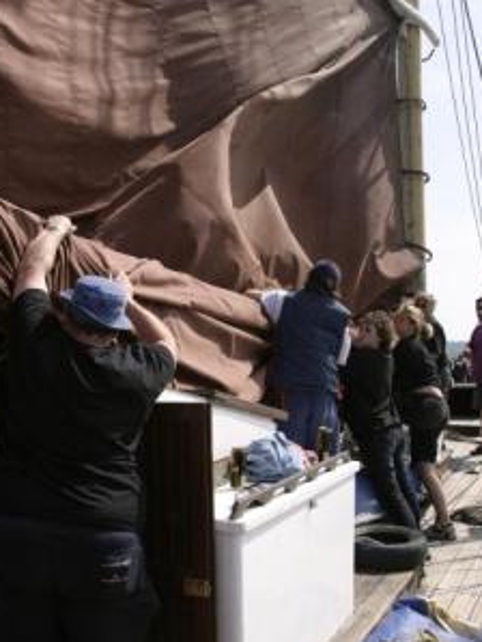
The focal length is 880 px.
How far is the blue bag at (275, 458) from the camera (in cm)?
324.6
